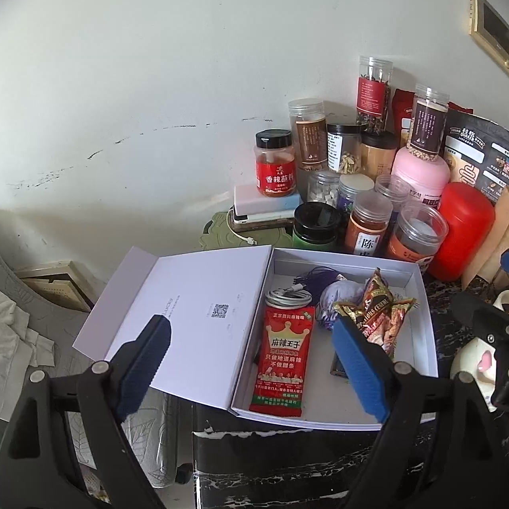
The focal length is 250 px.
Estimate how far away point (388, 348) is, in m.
0.216
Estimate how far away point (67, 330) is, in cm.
56.4
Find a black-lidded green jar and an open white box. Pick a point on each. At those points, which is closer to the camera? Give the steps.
Black-lidded green jar: at (316, 227), depth: about 34.8 cm
Open white box: at (425, 306), depth: about 25.8 cm
Comparison: 25.8 < 34.8
Closer: open white box
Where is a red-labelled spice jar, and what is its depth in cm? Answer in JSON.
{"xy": [275, 167], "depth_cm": 38.7}
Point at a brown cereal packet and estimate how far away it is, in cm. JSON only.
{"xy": [379, 314], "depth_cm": 22.9}
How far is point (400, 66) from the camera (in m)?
0.298
